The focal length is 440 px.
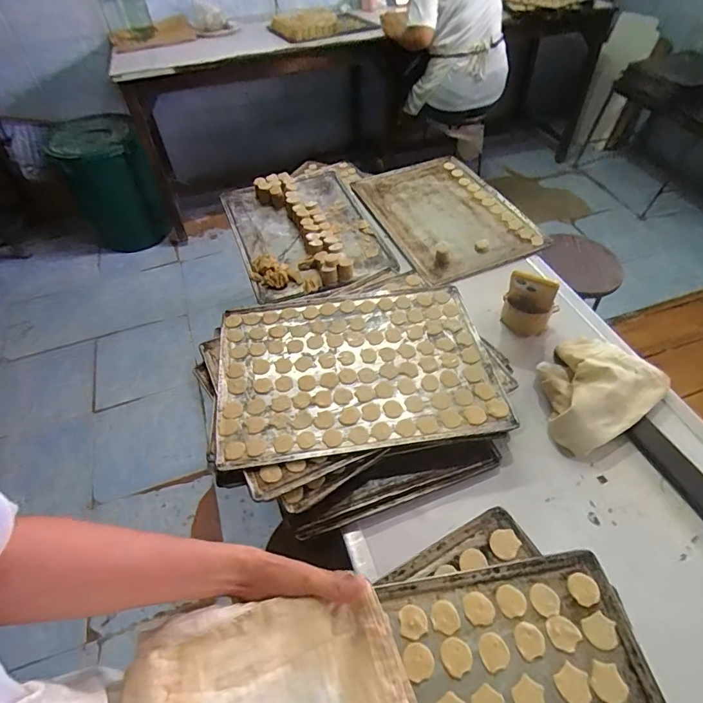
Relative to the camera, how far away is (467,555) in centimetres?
49.9

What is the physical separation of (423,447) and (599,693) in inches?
13.06

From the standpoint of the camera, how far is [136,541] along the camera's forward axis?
0.441 meters

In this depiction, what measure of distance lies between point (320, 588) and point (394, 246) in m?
0.781

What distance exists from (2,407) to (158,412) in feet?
1.869

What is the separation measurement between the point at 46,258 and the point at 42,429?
120.6 cm

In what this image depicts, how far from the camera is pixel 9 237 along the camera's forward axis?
89.38 inches

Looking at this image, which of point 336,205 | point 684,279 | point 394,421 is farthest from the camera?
point 684,279

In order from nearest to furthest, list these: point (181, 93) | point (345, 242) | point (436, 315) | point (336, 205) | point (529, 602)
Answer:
point (529, 602)
point (436, 315)
point (345, 242)
point (336, 205)
point (181, 93)

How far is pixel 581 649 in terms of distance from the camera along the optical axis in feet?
1.433

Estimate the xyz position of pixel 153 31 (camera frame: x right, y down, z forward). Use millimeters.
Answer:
(-838, -1353, 1870)

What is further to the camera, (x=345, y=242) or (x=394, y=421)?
(x=345, y=242)

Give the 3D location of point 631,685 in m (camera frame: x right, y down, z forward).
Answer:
(0.264, 0.315, 0.417)

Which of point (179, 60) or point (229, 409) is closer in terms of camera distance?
point (229, 409)

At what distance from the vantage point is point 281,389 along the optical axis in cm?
73.2

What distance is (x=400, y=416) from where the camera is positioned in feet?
2.265

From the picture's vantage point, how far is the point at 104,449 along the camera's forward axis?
161.8cm

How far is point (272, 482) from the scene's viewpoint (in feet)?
2.042

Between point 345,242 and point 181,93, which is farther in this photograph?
point 181,93

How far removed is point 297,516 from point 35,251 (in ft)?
8.026

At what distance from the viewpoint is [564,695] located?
415 millimetres

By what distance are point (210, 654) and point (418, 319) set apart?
595 mm

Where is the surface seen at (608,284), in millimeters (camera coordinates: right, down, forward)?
(747, -195, 1283)
